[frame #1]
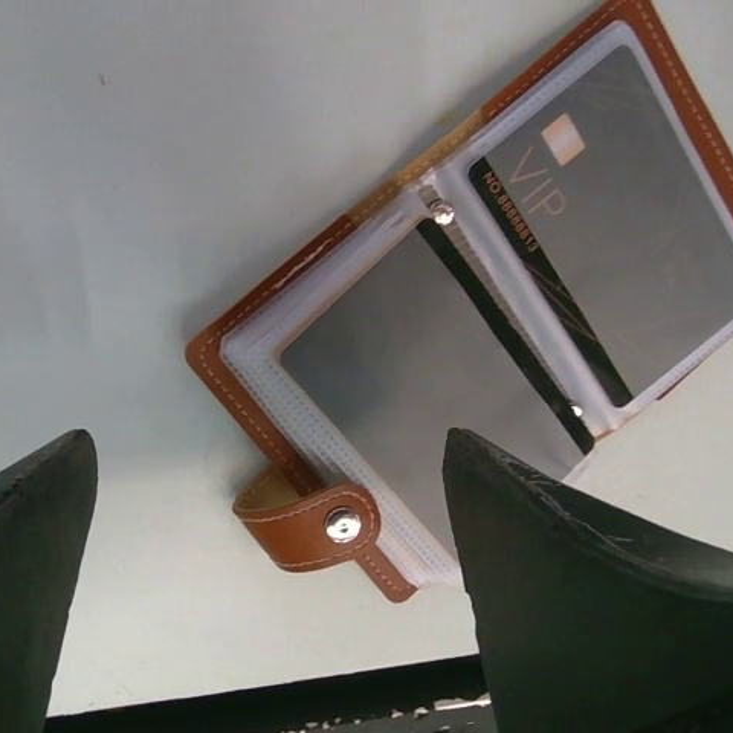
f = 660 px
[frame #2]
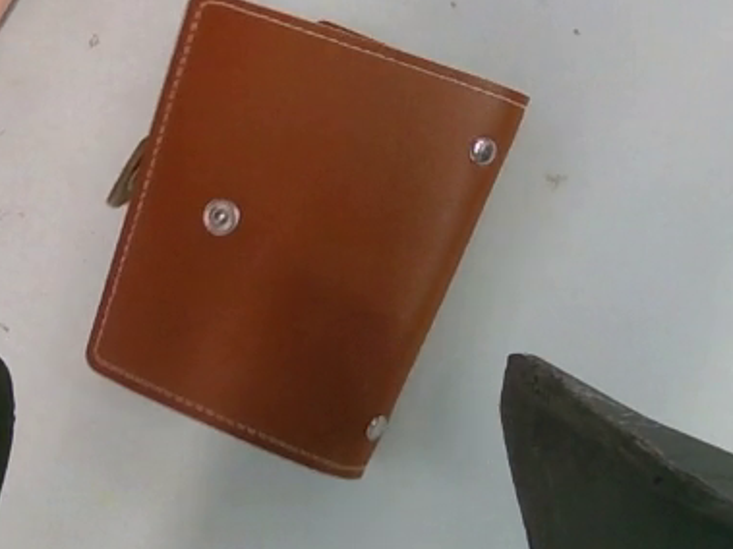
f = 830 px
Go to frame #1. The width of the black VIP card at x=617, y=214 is 2.1 inches.
